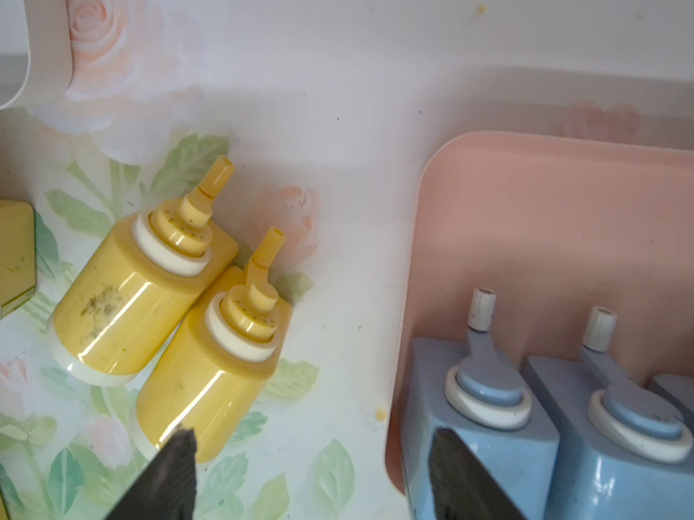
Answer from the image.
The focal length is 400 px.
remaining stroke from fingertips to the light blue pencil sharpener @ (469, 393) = 2.4 inches.
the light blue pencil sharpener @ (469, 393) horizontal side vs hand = Right.
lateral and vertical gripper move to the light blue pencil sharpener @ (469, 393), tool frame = 2.6 inches to the right / 2.1 inches down.
